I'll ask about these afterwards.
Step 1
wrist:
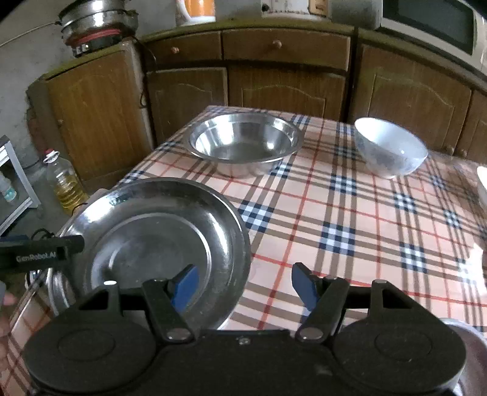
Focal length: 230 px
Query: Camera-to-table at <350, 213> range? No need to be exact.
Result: about 26 centimeters
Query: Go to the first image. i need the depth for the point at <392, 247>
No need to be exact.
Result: about 22 centimeters
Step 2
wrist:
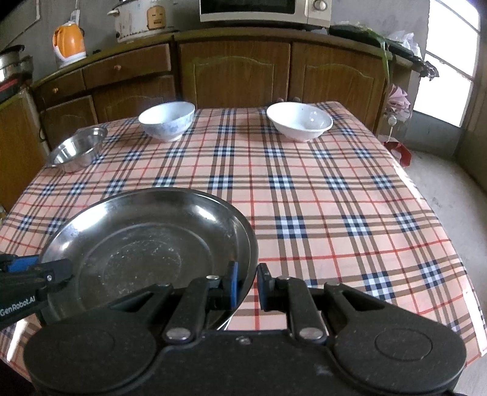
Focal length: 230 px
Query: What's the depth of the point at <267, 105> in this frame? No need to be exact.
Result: about 73 centimeters
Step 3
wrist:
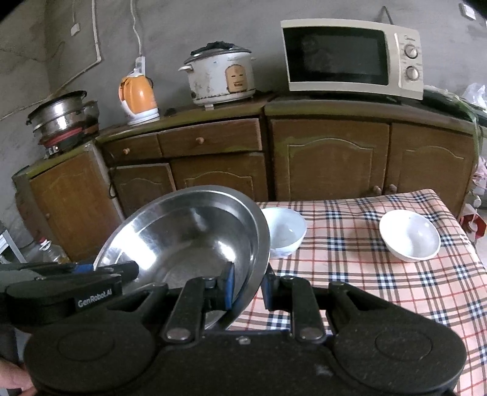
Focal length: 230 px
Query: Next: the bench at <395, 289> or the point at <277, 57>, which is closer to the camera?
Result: the bench at <395, 289>
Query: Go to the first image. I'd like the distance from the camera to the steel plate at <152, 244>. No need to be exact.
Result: about 23 centimeters
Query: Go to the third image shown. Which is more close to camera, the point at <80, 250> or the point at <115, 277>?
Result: the point at <115, 277>
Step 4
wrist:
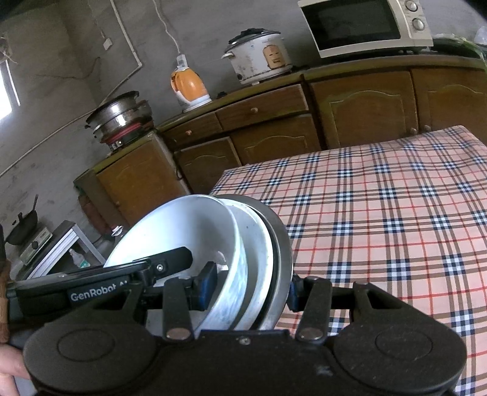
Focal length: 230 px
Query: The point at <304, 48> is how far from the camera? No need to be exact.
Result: about 93 centimeters
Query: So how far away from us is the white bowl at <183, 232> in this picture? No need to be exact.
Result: about 17 centimeters
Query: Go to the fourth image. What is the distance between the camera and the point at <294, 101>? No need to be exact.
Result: about 72 centimeters
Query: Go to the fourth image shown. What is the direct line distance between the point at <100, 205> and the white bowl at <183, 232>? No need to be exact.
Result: about 142 centimeters
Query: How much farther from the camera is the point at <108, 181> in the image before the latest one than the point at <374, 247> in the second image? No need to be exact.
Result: 68 centimeters
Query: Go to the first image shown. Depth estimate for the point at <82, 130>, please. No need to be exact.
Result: about 75 centimeters
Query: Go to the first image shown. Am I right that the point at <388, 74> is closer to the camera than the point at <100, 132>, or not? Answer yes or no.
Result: yes
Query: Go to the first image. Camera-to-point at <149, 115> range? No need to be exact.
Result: about 87 centimeters
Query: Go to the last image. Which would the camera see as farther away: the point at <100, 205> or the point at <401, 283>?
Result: the point at <100, 205>
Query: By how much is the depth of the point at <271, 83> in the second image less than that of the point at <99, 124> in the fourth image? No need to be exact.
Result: 31 centimeters
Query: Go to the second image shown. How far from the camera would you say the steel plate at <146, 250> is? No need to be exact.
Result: about 19 centimeters
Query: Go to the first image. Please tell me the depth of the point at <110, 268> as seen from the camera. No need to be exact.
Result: about 21 centimeters
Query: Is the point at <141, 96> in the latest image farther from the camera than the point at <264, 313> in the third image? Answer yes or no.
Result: yes
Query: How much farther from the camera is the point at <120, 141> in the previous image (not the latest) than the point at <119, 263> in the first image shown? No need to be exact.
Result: 60 centimeters
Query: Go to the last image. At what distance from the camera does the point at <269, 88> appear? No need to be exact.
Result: about 74 centimeters
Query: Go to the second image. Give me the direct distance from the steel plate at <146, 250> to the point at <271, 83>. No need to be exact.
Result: about 70 centimeters
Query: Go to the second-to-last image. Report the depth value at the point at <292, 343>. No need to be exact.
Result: about 5 centimeters
